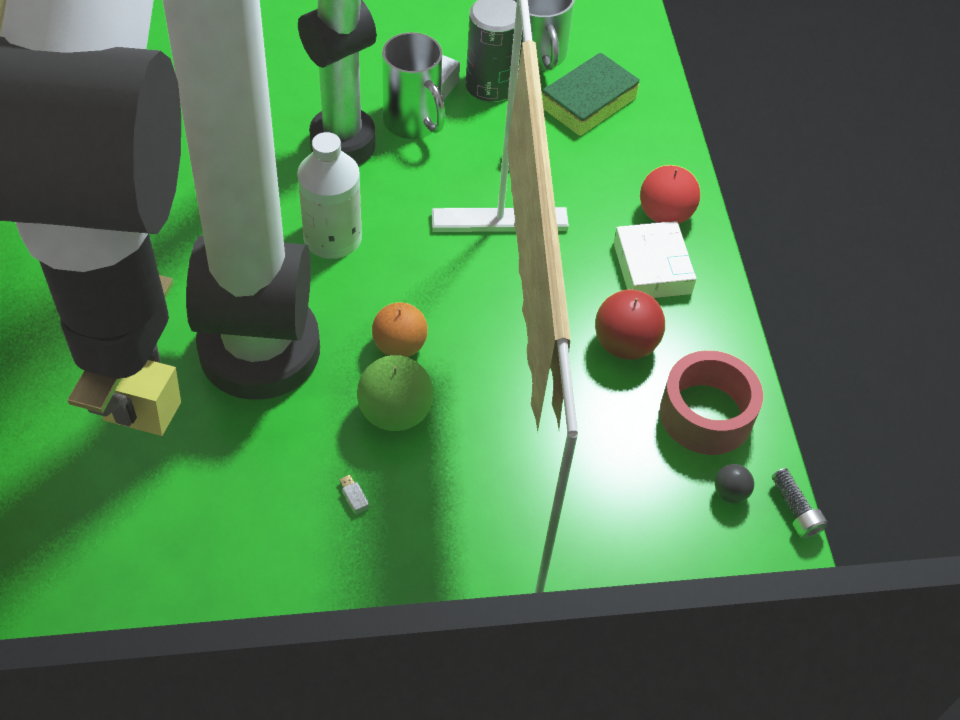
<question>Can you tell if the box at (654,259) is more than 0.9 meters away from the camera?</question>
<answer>Yes.</answer>
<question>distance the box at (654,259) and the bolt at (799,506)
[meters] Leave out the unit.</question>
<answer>0.33</answer>
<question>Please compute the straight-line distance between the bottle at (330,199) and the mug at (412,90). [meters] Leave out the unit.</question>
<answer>0.21</answer>
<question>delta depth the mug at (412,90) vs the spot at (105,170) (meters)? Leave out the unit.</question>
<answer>0.86</answer>
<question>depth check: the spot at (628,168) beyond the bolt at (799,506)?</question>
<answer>Yes.</answer>
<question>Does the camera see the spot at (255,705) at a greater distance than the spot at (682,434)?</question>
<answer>No.</answer>
